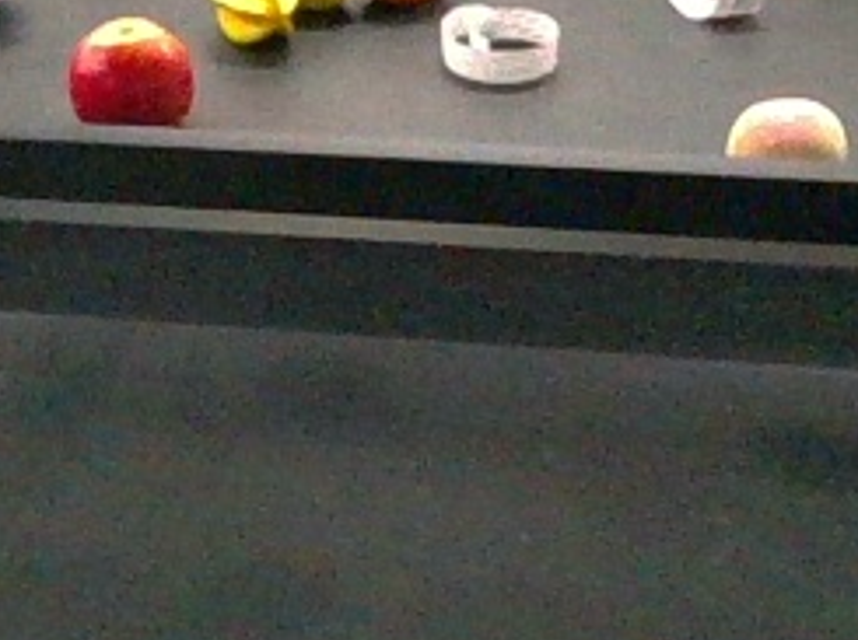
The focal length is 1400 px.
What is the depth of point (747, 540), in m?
0.693
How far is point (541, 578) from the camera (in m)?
0.676
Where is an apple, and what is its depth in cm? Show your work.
Pixel: (127, 68)
Edge pixels: (71, 71), (190, 71)
Span in the image = 190 − 71 = 119 px
Physical span ≈ 8.9 cm
Distance from the camera = focal length × physical span / span in the image = 1400 × 8.9 / 119 = 104.7 cm
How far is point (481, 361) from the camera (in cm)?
81.9
